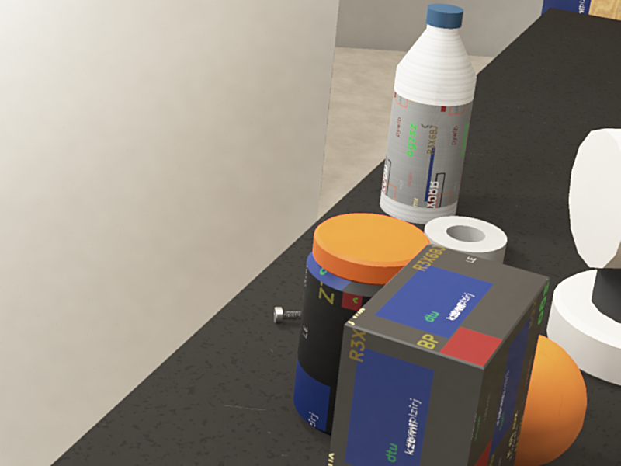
the spot at pixel (x=466, y=438)-the spot at pixel (x=570, y=252) closer to camera:
spot at pixel (x=466, y=438)
distance the spot at pixel (x=442, y=319) to the bottle at (x=429, y=122) (millimetres):
480
depth to the bottle at (x=429, y=122) (millimetres):
967
the spot at pixel (x=564, y=436)/the spot at pixel (x=289, y=330) farther from lens:
spot at pixel (x=289, y=330)
